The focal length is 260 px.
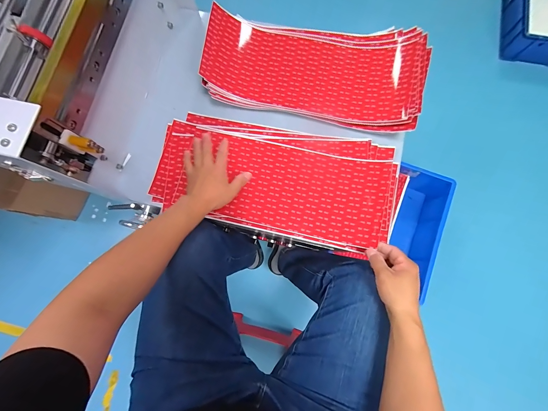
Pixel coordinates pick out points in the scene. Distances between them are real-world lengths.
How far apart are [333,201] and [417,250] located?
2.302ft

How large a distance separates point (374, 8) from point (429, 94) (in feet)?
1.957

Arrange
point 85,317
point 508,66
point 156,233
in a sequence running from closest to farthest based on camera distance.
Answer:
point 85,317
point 156,233
point 508,66

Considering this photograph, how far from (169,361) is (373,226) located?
1.377 ft

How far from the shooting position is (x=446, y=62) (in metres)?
1.451

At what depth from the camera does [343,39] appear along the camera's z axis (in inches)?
22.75

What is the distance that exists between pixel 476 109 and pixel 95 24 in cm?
178.4

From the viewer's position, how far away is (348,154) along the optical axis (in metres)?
0.549

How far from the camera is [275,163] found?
1.808 ft

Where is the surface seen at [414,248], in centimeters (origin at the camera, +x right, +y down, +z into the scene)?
(57.2, 17.7, 104.6)

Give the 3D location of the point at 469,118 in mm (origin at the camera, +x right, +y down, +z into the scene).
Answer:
(1106, -492, 1452)

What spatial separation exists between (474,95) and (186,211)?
168.7cm

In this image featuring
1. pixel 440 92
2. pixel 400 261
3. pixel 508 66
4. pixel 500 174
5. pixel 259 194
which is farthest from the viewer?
pixel 500 174

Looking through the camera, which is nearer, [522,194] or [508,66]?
[508,66]

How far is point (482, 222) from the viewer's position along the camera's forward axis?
192.8 centimetres

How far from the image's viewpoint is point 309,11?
1.519m

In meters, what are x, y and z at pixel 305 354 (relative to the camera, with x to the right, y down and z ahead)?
(0.058, 0.276, 0.476)

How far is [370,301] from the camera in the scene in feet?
1.510

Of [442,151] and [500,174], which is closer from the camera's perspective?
[442,151]

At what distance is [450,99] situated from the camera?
147.2 centimetres

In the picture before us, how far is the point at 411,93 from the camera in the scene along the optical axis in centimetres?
49.5

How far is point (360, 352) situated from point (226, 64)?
0.613m

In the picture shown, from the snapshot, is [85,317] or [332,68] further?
[332,68]
